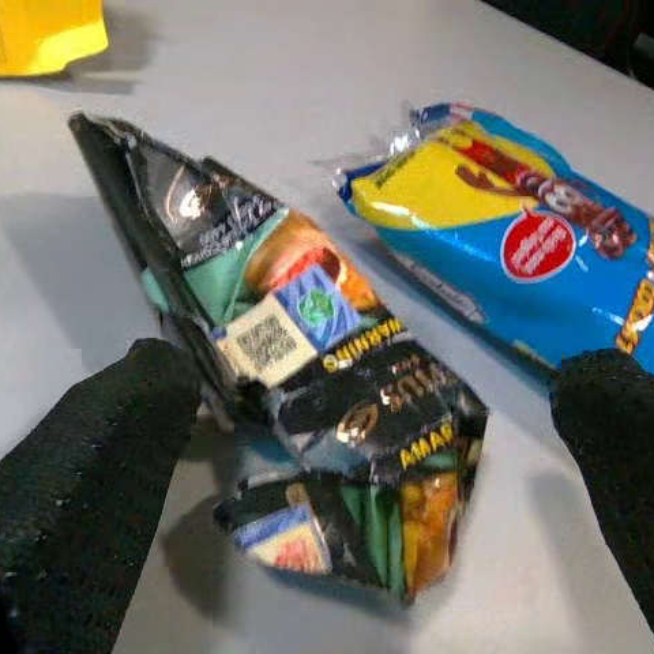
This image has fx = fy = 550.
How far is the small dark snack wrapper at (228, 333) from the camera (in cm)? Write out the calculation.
Actual size ≈ 11.0 cm
Endpoints: (102, 197), (447, 569)
Size in the image = √((447 - 102)² + (569 - 197)²) = 507 px
Depth = focal length × actual size / size in the image = 550 × 11.0 / 507 = 11.9 cm
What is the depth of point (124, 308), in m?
0.14
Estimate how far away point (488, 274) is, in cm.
15.4
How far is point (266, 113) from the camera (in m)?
0.23
